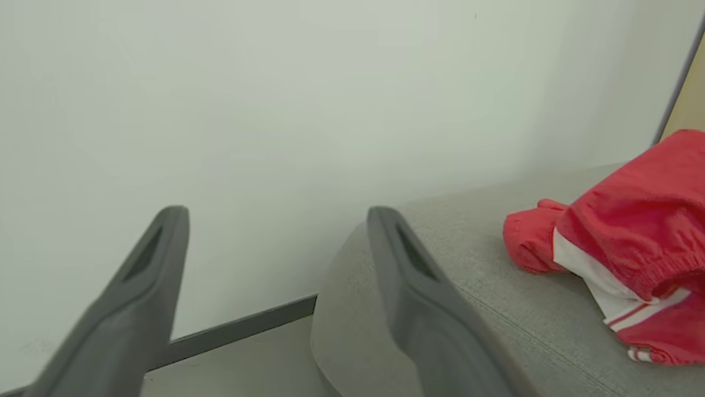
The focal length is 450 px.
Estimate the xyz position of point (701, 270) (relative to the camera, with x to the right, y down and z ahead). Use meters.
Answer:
(0.285, 0.059, 0.402)

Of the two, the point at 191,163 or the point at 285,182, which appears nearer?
the point at 191,163

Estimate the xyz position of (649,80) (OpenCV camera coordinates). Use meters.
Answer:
(0.975, -0.390, 1.590)

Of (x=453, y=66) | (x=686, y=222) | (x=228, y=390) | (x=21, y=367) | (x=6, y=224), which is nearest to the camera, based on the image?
(x=686, y=222)

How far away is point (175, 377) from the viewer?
0.74m

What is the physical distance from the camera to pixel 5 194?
0.49 m

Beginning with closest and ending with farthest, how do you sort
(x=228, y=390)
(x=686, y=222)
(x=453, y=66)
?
(x=686, y=222) < (x=228, y=390) < (x=453, y=66)

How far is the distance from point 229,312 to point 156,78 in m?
0.45

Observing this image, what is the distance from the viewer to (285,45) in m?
0.66

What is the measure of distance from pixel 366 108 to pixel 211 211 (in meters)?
0.33

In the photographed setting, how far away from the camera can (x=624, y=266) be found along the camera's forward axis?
1.374 ft

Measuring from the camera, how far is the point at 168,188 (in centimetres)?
63.2

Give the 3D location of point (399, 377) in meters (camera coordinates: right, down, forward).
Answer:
(0.054, 0.208, 0.537)

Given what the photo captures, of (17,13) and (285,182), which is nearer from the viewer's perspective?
(17,13)

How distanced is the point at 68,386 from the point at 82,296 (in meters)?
0.66

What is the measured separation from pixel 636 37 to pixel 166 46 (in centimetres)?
138.7

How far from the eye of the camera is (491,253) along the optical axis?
21.08 inches

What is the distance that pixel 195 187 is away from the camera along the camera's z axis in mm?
661

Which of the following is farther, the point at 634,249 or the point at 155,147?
the point at 155,147

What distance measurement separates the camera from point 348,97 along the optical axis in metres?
0.78

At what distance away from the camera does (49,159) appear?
509mm

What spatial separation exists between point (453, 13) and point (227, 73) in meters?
0.46

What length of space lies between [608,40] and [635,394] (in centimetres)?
117.0
